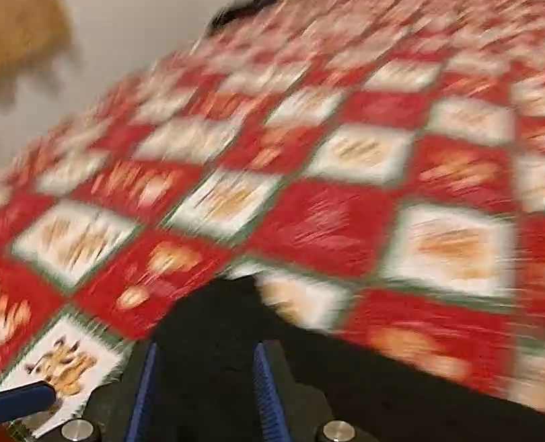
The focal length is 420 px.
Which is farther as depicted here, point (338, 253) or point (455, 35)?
point (455, 35)

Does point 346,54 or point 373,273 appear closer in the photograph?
point 373,273

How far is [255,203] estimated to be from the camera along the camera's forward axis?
315mm

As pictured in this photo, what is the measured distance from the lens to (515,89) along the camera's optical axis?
0.394 meters

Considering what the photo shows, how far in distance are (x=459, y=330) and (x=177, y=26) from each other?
2.040 meters

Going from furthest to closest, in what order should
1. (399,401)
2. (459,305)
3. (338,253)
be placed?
(338,253), (459,305), (399,401)

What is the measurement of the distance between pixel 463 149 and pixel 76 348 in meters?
0.326

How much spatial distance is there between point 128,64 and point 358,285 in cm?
173.3

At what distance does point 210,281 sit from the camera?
10.08 inches

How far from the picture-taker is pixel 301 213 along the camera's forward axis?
0.293 m

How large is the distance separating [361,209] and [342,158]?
2.90 inches

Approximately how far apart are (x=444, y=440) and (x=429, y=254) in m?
0.118

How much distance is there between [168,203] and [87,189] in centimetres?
12.7

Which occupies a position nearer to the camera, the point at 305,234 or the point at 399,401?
the point at 399,401

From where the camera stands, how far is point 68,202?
0.392 m

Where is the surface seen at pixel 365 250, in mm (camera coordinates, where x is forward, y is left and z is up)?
(251, -57, -17)

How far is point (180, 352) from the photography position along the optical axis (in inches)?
8.22

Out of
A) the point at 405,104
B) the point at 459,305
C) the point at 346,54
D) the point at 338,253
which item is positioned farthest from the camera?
the point at 346,54

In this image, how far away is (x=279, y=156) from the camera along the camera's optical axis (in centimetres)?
36.5

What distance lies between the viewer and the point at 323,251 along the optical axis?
0.845 ft

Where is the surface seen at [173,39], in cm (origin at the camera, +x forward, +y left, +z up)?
(186.6, 45.3, 89.6)

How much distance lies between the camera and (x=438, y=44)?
1.818 ft

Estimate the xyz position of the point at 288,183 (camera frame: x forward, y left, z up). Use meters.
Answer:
(0.329, -0.013, 0.030)
